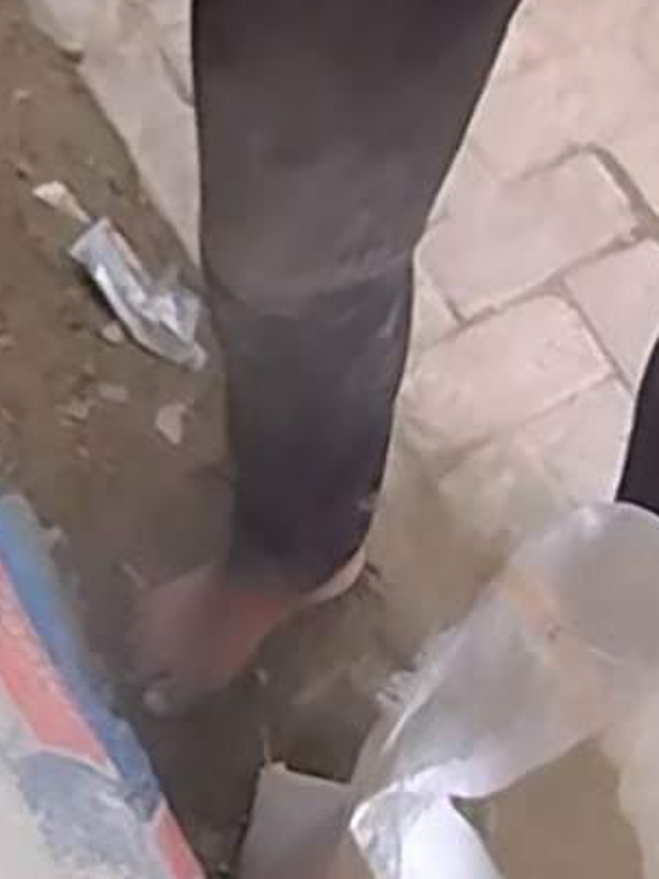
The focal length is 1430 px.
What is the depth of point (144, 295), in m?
1.304
